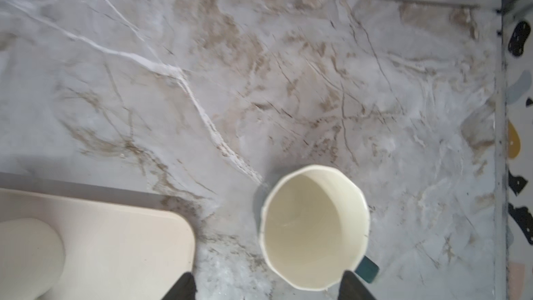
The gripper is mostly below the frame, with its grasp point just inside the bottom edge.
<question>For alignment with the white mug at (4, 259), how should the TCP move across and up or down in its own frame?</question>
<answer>Left 231 millimetres, down 79 millimetres.</answer>
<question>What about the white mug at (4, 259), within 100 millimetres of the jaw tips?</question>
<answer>Nope.</answer>
